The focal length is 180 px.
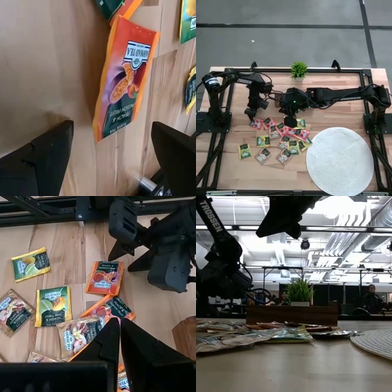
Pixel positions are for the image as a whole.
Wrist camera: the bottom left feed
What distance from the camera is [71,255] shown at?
1.272 feet

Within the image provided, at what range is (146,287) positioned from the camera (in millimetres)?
336

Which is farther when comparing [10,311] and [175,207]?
[175,207]

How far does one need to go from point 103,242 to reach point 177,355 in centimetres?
36.4

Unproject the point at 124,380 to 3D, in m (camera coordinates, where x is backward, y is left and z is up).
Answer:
(-0.264, -0.040, -0.132)

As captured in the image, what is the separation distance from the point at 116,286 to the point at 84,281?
6.8 cm

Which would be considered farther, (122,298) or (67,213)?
(67,213)

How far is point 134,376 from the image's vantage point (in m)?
0.07

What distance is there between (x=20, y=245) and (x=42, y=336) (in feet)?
0.75

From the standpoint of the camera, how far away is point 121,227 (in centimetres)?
22.2

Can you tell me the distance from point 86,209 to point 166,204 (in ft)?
0.65

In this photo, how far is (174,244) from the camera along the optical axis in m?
0.23

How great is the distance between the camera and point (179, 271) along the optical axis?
230 millimetres

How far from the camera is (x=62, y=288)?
0.34m

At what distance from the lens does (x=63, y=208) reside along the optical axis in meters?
0.42

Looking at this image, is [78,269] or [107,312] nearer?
[107,312]

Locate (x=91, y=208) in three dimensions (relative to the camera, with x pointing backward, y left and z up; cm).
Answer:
(-41.4, 1.6, 20.2)
